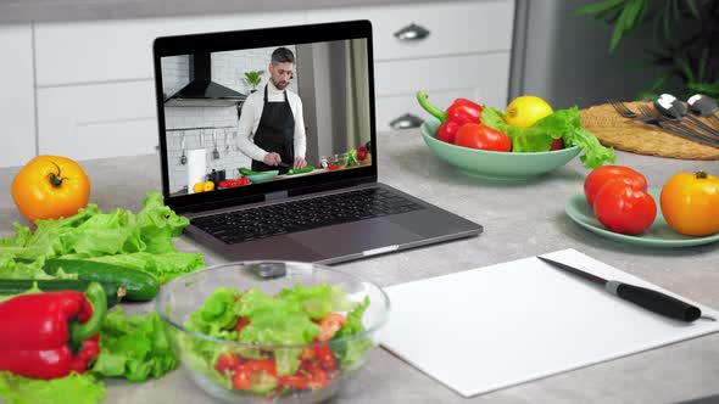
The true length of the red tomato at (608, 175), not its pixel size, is 0.08 m.
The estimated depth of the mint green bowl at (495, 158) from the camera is 2.09 m.
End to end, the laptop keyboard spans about 0.29 m.
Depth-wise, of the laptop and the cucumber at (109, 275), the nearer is the cucumber.
